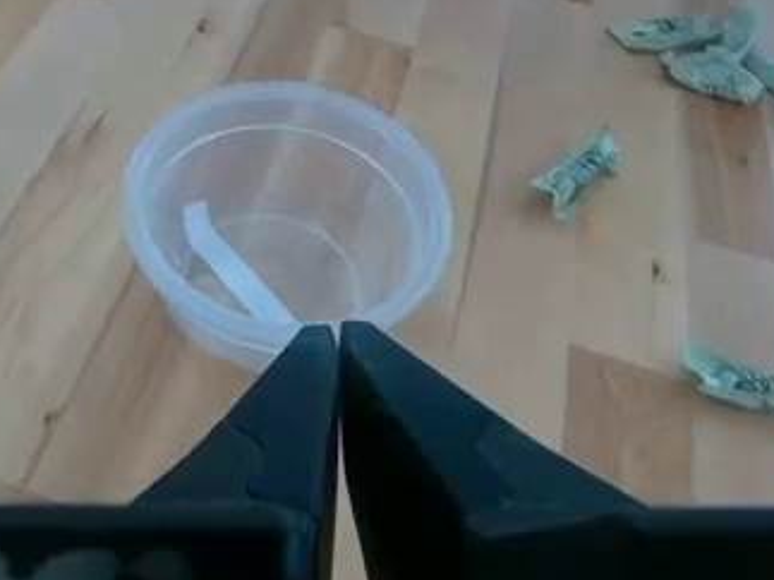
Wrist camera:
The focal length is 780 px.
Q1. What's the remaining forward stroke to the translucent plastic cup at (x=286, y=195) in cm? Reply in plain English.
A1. It's 20.2 centimeters.

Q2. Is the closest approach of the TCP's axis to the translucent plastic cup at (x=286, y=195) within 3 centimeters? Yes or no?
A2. No

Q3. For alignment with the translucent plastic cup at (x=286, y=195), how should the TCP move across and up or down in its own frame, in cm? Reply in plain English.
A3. You'd move 0.6 centimeters left and 4.1 centimeters down.

